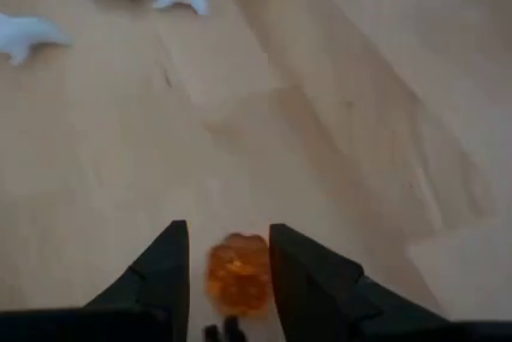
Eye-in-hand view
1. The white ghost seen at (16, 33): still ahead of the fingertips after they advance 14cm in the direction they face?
no
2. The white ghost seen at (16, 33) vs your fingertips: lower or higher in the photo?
higher
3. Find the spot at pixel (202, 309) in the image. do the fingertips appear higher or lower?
higher
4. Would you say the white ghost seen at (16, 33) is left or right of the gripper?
left
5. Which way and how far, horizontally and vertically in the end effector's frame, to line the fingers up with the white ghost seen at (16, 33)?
left: 9.7cm; up: 5.7cm
